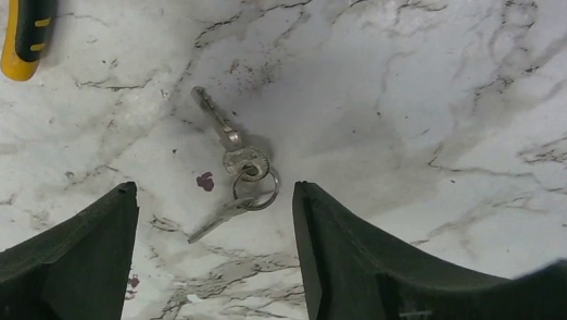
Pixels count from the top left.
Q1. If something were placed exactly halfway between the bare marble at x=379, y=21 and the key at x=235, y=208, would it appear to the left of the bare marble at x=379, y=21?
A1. Yes

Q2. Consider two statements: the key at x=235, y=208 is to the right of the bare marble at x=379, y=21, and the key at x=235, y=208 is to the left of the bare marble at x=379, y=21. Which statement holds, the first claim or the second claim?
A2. The second claim

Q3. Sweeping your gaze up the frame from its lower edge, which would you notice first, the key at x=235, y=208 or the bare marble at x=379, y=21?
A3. The key

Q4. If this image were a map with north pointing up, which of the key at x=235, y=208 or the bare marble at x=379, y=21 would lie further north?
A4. The bare marble

